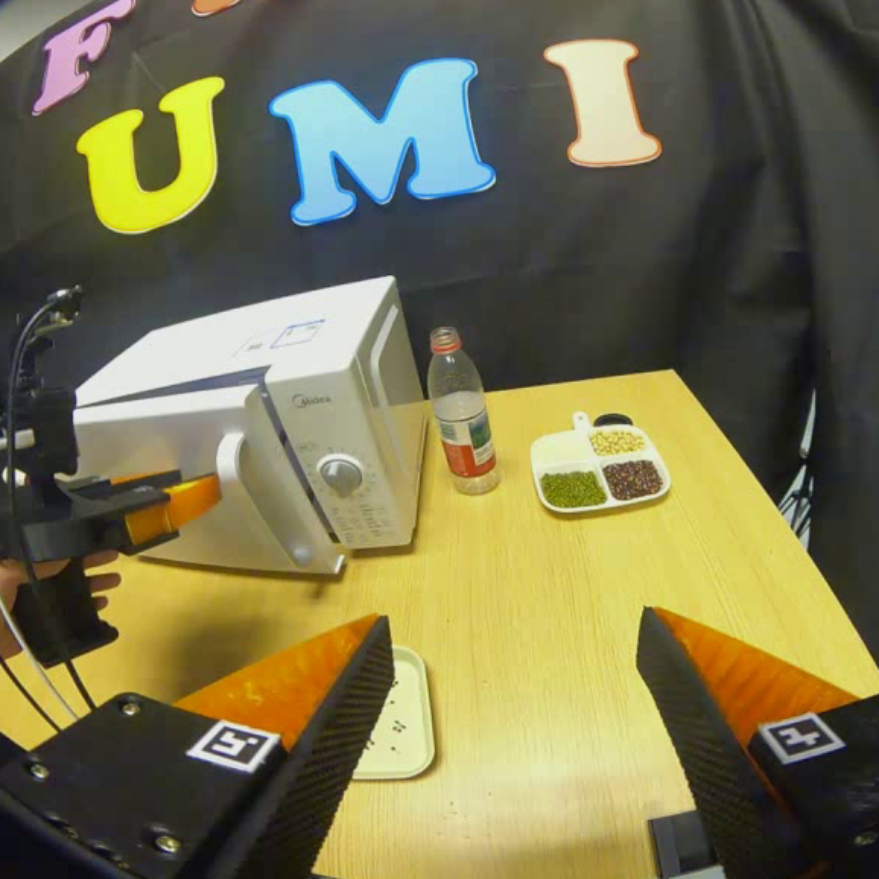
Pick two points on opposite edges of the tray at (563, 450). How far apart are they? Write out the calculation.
Actual size ≈ 15.8 cm
Opposite edges: (532, 471), (655, 450)
Size in the image = sqrt((655 - 532)^2 + (471 - 450)^2) = 125 px
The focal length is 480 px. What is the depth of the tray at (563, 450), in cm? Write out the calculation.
Depth = focal length * actual size / size in the image = 480 * 15.8 / 125 = 60.7 cm
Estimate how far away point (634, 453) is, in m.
0.59
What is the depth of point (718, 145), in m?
0.63
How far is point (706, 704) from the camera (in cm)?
8.6
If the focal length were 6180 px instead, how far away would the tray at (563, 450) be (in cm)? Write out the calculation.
Depth = focal length * actual size / size in the image = 6180 * 15.8 / 125 = 781.2 cm
